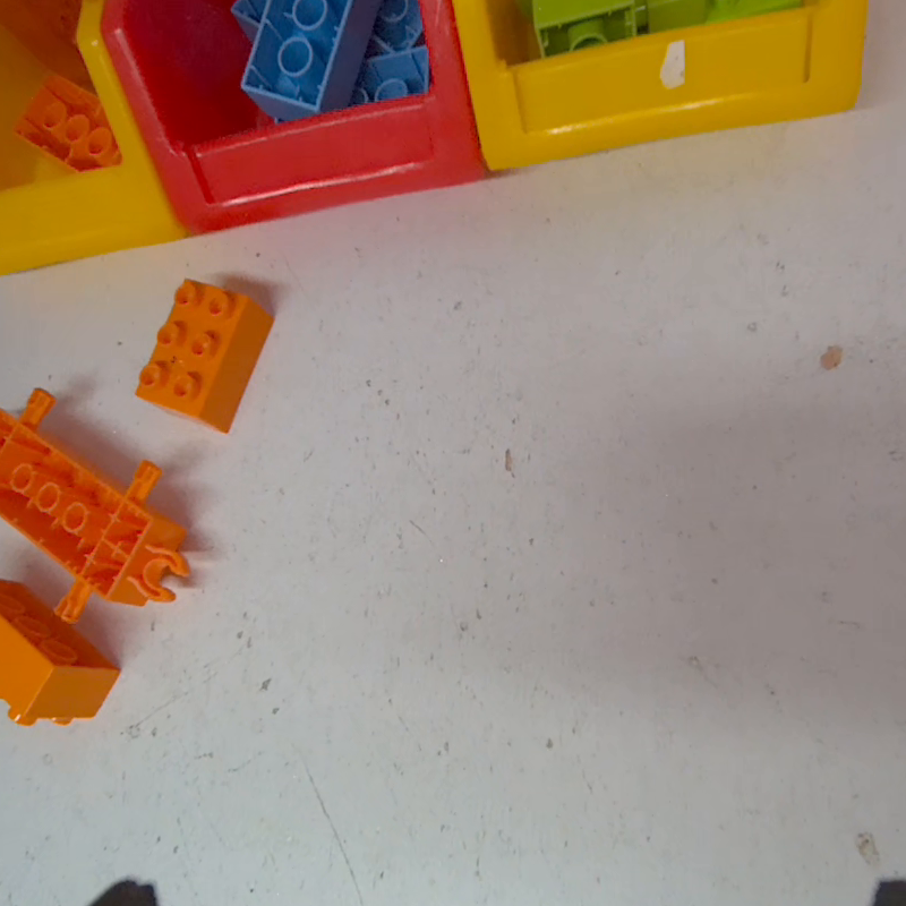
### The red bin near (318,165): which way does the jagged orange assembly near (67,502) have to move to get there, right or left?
Right.

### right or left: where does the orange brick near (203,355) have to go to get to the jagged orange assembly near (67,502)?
Left.

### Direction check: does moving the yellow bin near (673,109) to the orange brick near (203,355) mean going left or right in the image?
Left.

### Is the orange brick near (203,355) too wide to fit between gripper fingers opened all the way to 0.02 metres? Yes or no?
Yes.

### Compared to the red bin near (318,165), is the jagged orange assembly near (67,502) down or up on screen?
Down.

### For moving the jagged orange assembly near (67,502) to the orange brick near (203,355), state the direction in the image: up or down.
Up.

